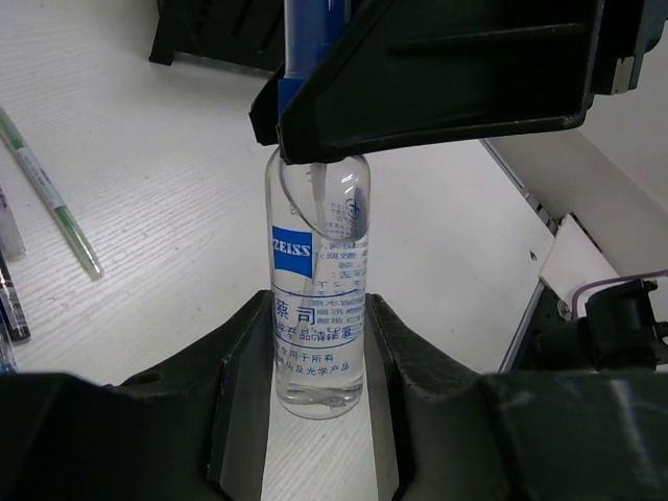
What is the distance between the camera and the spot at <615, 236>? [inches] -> The spot at <615, 236> sits about 26.4 in away.
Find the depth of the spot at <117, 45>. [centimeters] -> 35.3 cm from the camera.
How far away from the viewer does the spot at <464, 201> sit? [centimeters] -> Approximately 54.6 cm.
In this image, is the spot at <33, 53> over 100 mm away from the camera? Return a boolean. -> true
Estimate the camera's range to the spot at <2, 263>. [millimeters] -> Close to 246 mm.
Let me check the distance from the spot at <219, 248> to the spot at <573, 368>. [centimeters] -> Roughly 40.5 cm.
